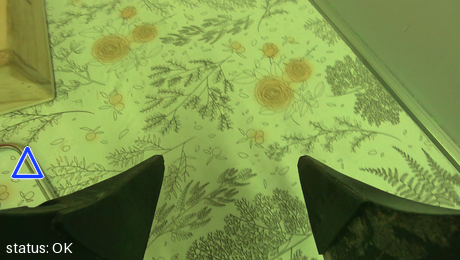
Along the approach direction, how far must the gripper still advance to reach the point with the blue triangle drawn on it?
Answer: around 3 centimeters
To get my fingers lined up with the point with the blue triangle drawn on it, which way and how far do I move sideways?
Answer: left: 18 centimeters
